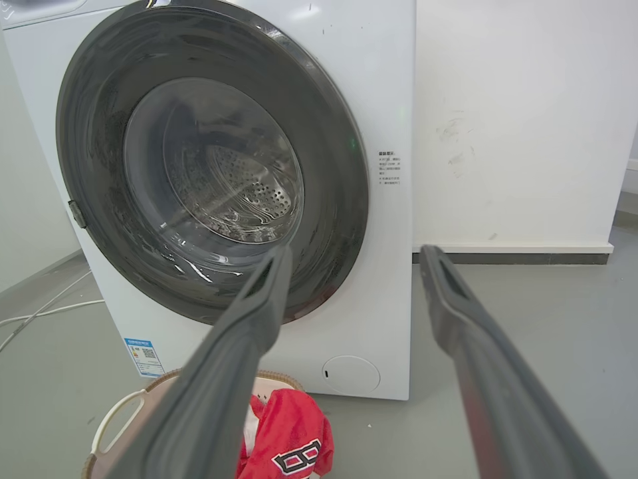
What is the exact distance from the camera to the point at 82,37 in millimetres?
470

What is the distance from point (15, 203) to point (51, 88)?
91.9cm

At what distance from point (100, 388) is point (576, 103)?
1454 millimetres

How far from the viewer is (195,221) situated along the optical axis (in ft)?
2.053

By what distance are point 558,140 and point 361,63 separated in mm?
827

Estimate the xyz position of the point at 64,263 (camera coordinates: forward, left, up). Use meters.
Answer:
(1.360, 1.005, -0.093)

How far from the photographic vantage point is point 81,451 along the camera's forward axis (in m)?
0.663

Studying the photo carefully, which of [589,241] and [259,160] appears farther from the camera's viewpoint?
[589,241]

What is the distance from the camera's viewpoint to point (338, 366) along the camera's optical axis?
0.633 meters

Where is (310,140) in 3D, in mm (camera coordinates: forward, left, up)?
(422, 12, 128)

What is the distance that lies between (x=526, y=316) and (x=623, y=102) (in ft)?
2.177

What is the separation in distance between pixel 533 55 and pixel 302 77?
0.813 meters

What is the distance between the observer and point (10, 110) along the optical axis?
3.730 ft

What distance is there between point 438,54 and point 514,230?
608 mm

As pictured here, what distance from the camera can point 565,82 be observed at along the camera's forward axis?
2.704 ft

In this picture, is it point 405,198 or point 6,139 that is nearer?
point 405,198

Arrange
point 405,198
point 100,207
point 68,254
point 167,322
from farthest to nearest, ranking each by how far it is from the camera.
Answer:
point 68,254, point 167,322, point 100,207, point 405,198

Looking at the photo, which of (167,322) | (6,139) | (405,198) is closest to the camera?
(405,198)

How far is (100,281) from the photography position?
2.195 feet

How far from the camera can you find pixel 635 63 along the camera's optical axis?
0.762m

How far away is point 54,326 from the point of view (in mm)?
1072

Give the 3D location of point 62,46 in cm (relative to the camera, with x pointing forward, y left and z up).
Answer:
(48.1, 36.9, 27.7)

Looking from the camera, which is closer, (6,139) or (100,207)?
(100,207)
